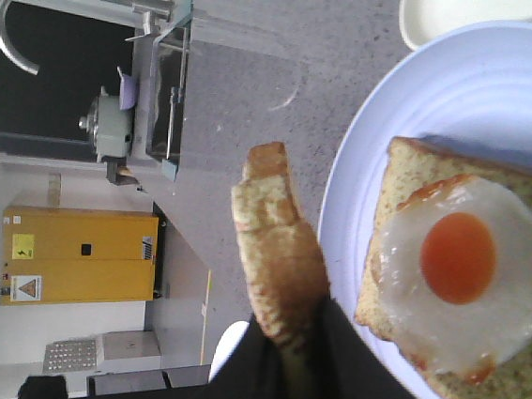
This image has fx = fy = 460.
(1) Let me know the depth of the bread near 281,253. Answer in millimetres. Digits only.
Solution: 102
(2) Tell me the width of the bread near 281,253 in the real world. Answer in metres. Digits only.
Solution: 0.018
